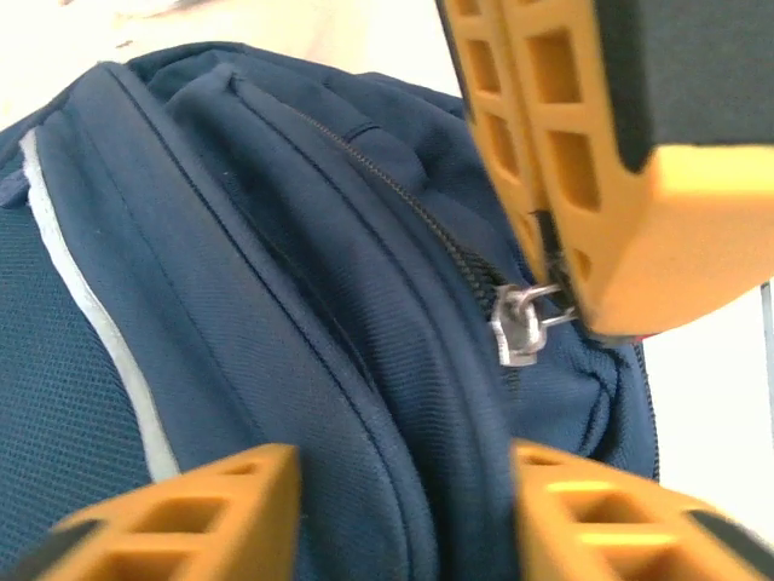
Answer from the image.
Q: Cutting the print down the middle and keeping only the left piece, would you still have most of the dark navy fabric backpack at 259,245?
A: Yes
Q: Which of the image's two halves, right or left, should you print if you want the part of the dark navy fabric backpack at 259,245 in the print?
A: Left
